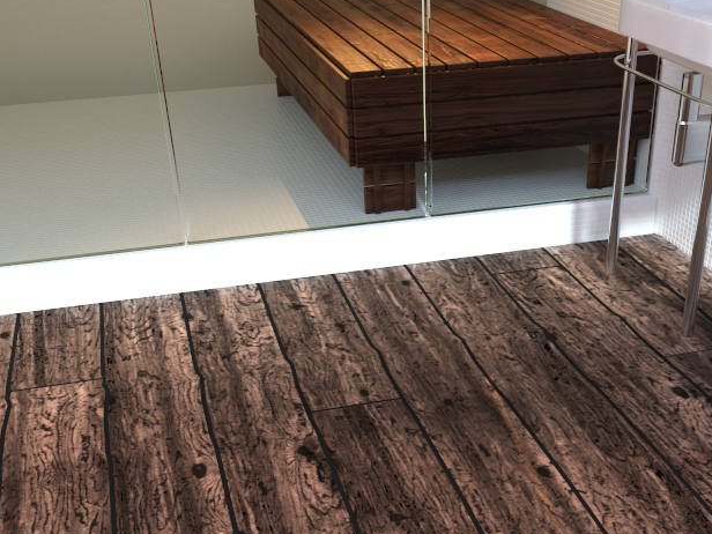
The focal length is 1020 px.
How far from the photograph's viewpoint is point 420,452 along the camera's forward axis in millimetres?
2054

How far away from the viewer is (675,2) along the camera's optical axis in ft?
8.32

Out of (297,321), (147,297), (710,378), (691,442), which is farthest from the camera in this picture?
(147,297)

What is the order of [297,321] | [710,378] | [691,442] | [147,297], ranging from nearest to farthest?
[691,442] → [710,378] → [297,321] → [147,297]

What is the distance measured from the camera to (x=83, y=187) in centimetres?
269

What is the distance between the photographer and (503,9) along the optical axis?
2749 mm

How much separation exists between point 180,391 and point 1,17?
3.18 ft

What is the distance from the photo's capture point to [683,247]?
297 cm

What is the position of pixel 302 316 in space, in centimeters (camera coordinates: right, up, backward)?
(-14, -13, -267)

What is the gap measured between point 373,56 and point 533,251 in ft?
2.47

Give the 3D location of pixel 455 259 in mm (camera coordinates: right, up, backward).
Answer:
(292, 21, -2988)

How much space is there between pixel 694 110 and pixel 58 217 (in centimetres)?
160

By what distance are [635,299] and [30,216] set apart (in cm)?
158

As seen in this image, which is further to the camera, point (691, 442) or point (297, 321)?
point (297, 321)

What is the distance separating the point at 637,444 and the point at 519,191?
3.63 feet

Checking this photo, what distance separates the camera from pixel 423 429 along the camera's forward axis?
213 cm

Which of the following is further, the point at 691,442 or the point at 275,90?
the point at 275,90

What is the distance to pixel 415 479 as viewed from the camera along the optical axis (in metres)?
1.97

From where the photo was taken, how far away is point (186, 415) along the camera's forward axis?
2232 millimetres

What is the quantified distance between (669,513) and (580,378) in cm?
52

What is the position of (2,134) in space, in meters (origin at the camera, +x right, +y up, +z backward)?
(-0.86, 0.32, -2.59)

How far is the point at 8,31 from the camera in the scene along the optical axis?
2502 millimetres

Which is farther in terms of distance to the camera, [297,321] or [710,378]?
[297,321]
